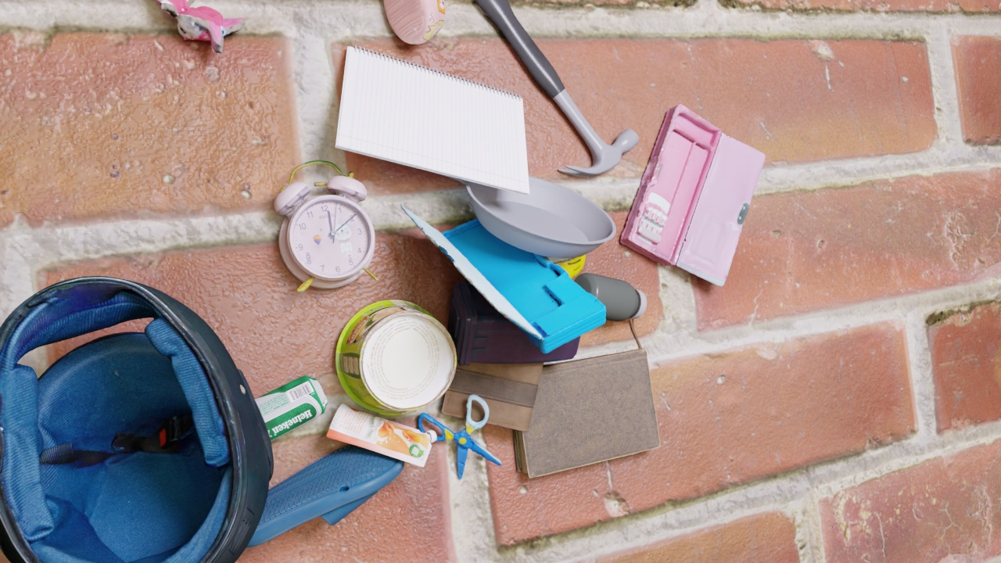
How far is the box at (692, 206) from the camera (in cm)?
108.5
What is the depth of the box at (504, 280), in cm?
86.2
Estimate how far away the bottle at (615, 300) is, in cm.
100.6
